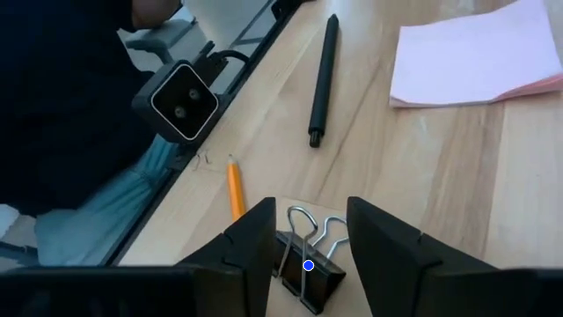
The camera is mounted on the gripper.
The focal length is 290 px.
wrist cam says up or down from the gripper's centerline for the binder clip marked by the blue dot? Down.
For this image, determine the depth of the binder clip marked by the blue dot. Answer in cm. About 12.0 centimeters.
